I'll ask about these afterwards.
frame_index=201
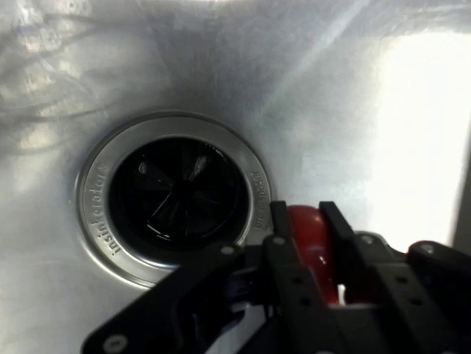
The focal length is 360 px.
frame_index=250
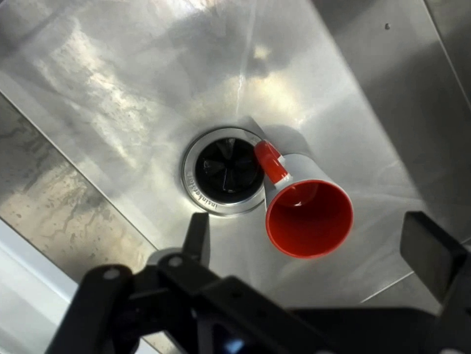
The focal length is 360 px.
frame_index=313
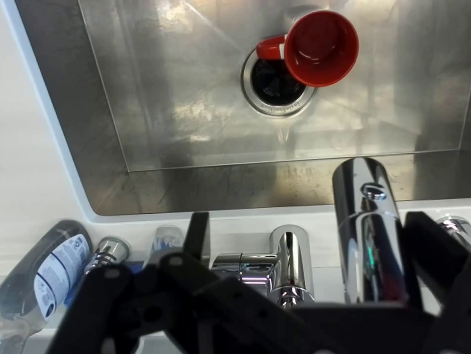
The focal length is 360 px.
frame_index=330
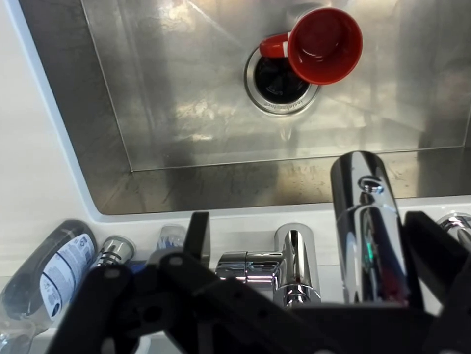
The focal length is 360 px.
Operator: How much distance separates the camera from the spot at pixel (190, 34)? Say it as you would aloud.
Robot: fifty-four centimetres
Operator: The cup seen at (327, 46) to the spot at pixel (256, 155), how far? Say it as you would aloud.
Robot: twenty-one centimetres
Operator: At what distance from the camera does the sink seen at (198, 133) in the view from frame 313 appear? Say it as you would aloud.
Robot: sixty-two centimetres
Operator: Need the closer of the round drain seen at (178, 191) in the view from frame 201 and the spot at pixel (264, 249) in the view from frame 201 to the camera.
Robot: the spot at pixel (264, 249) in the view from frame 201
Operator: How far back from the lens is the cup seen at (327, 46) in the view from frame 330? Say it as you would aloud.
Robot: fifty-one centimetres
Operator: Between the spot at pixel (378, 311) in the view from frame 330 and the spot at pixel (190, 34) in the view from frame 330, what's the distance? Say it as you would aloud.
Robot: fifty-two centimetres
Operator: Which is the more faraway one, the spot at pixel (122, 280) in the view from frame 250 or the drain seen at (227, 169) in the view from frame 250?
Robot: the drain seen at (227, 169) in the view from frame 250
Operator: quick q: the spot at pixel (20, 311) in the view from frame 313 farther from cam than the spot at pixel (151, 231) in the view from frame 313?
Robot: nope
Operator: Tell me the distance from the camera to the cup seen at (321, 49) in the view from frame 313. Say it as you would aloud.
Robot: fifty-one centimetres
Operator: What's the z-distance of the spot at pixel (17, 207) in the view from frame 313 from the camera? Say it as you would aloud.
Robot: fifty-one centimetres
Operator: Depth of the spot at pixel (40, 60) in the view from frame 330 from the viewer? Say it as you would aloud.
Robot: forty-two centimetres
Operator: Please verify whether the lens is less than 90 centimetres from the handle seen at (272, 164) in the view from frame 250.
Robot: yep
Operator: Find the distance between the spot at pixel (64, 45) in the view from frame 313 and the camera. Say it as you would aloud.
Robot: forty-nine centimetres
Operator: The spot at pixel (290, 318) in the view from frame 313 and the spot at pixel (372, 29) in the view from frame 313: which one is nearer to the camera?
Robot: the spot at pixel (290, 318) in the view from frame 313
